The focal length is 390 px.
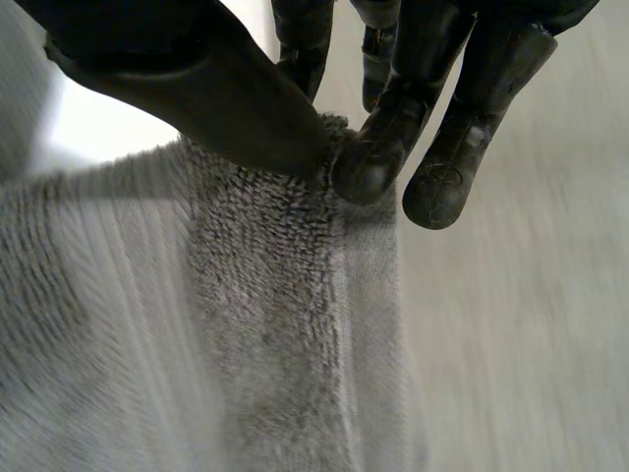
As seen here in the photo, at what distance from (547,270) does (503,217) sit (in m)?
0.089

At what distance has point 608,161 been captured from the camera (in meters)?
0.505

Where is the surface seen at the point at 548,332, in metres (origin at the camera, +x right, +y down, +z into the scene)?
(0.311, 0.131, 0.501)

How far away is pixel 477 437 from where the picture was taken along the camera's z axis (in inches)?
20.14

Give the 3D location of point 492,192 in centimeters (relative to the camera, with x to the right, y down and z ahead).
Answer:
(25.8, -5.7, 54.6)

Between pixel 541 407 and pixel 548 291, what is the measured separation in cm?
14.9

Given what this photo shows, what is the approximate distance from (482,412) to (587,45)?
0.522m

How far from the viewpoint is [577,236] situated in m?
0.505

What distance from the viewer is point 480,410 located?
51.5 centimetres

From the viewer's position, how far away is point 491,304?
52.8 centimetres

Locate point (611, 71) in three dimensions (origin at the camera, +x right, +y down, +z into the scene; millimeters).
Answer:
(405, -218, 517)

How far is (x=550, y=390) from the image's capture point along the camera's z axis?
49.2cm

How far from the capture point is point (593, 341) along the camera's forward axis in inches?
19.09

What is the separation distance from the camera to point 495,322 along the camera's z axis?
1.716 ft

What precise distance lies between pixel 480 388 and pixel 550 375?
0.292ft

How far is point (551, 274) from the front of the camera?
0.509m

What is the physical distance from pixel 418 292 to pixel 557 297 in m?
0.178

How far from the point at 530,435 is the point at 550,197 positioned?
31.3 cm
